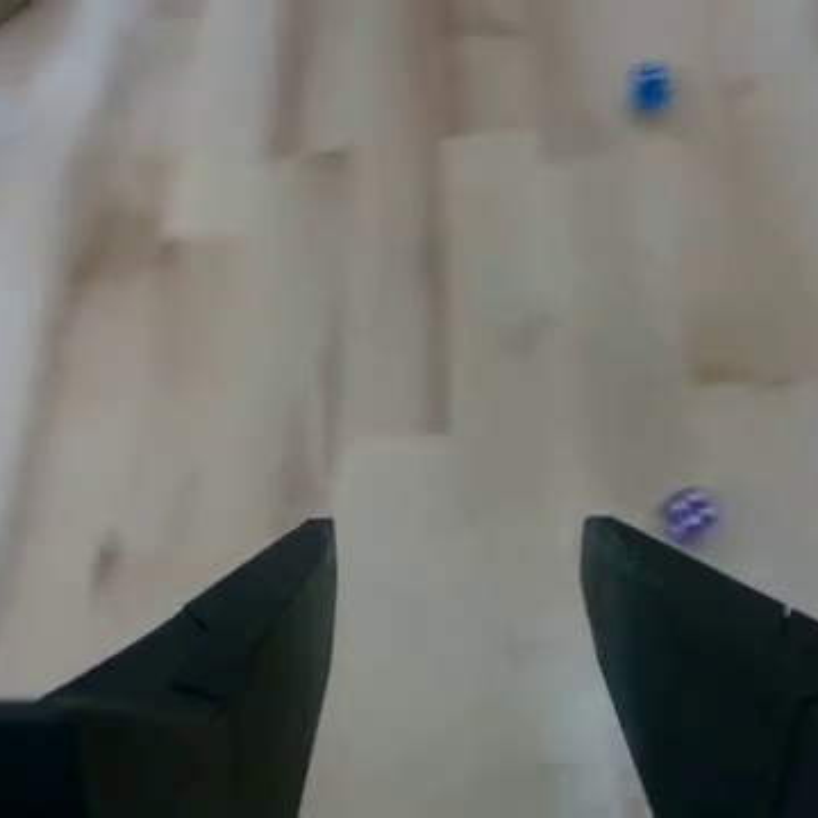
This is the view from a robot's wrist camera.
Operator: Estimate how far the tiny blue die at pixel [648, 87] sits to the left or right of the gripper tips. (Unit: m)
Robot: right: 0.102 meters
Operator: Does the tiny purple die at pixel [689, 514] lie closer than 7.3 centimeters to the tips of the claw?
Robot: no
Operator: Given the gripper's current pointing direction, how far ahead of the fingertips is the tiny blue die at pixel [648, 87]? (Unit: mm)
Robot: about 263 millimeters
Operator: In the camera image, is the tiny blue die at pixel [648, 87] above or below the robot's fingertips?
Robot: above
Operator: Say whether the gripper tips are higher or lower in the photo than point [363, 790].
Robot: higher
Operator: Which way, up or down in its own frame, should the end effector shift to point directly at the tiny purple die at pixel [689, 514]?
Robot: down
